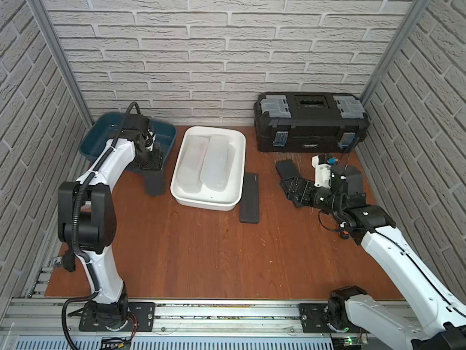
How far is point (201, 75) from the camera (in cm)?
108.9
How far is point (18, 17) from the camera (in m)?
0.79
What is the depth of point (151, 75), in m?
1.09
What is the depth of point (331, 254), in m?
0.88
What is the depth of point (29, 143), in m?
0.84
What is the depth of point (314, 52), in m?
1.01
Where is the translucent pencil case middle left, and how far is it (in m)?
(192, 162), 0.995 m
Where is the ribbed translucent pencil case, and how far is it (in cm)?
(217, 174), 97.1 cm
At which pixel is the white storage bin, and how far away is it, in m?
(228, 198), 0.980 m
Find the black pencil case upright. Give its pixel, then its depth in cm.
(249, 205), 95.9 cm
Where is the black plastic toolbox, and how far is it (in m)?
(285, 122), 1.012 m
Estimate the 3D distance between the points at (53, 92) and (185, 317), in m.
0.87
